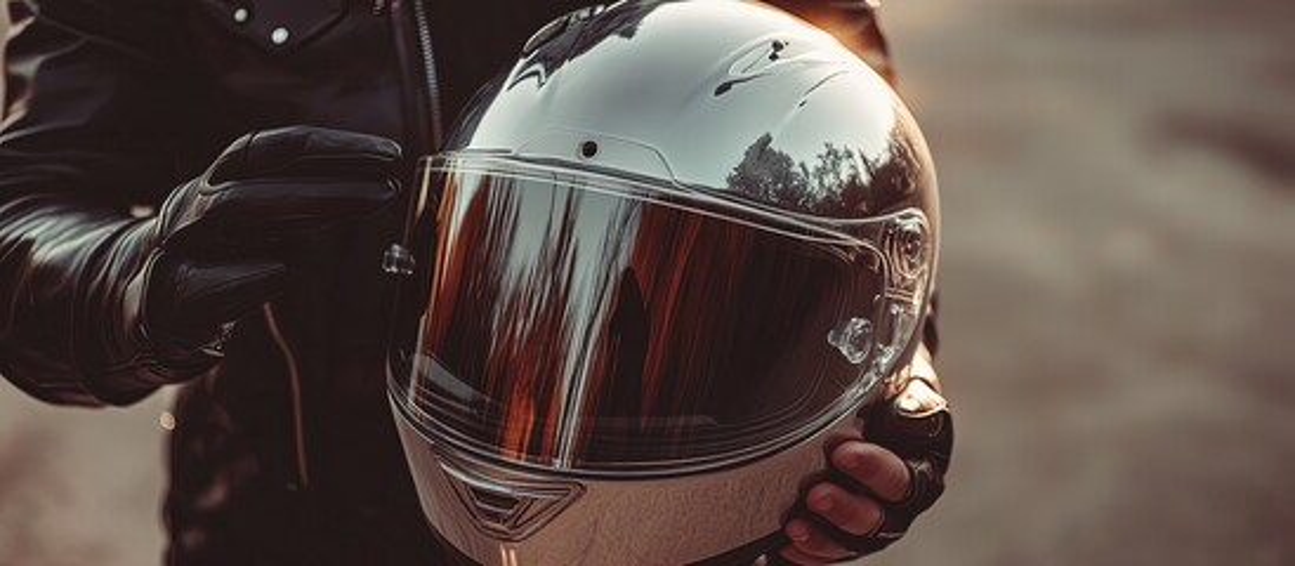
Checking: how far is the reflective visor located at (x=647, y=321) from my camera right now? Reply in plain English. That's 1.31 meters.
